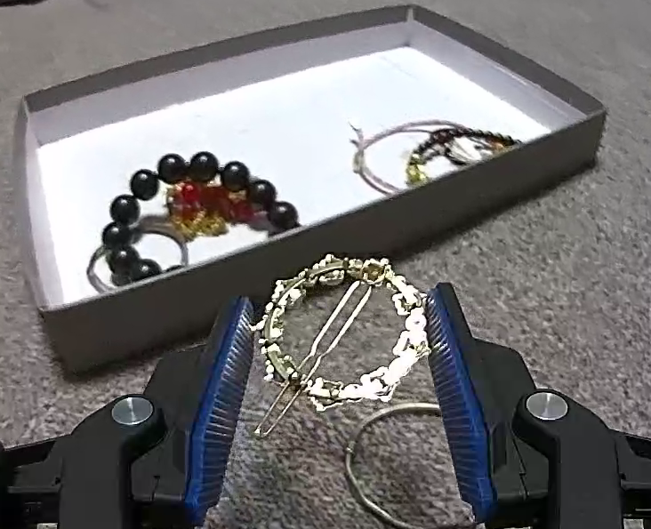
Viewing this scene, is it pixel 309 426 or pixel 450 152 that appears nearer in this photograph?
pixel 309 426

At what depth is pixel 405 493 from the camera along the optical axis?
156 mm

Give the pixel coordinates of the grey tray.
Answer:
[223, 289]

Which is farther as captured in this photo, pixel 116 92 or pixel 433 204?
pixel 116 92

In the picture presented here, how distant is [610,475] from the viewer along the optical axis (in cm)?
6.6

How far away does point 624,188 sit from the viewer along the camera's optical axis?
10.59 inches

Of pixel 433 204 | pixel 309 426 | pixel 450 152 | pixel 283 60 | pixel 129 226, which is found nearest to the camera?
pixel 309 426

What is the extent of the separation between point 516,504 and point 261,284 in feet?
0.475

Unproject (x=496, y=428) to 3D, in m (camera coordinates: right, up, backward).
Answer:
(0.026, -0.027, -0.081)

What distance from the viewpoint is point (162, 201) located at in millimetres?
267

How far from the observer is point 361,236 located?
0.214 m

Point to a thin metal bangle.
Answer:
(398, 463)

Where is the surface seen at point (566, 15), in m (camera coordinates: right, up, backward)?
(0.257, 0.255, -0.495)

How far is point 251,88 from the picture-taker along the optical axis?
1.152ft

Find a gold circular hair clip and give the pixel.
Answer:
(338,339)

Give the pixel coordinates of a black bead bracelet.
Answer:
(200, 196)

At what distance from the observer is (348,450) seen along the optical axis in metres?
0.167

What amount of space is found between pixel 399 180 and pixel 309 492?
0.170 m

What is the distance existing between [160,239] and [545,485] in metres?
0.208

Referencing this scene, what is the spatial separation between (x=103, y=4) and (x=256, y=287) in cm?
48.5

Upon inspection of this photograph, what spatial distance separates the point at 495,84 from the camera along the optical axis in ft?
1.119
